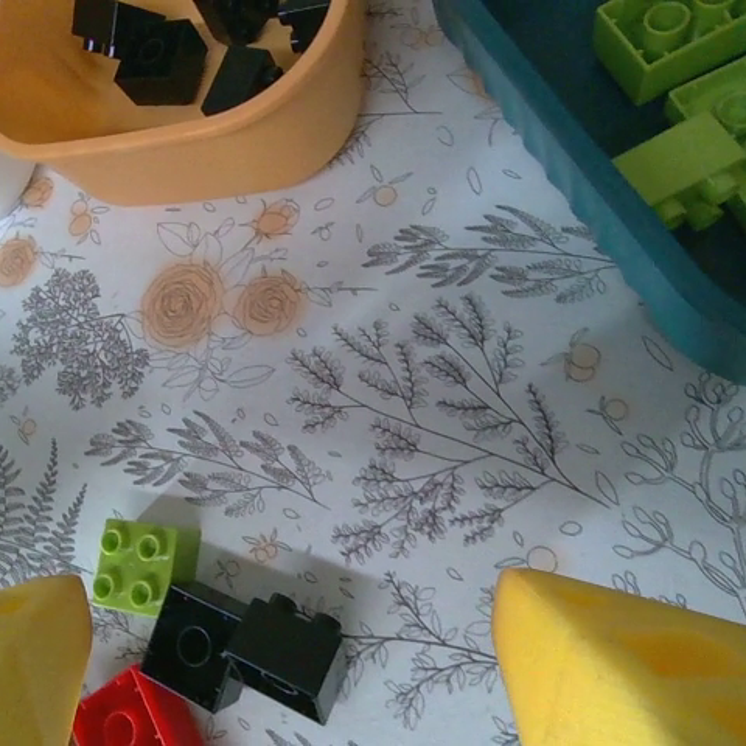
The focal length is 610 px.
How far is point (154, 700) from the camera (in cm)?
20.3
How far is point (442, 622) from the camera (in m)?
0.20
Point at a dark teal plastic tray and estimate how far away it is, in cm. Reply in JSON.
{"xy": [706, 288], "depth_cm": 13.7}
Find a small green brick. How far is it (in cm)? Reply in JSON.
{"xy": [146, 558], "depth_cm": 21.5}
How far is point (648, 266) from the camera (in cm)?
15.3
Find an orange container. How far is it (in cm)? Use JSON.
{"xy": [50, 101], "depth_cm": 28.3}
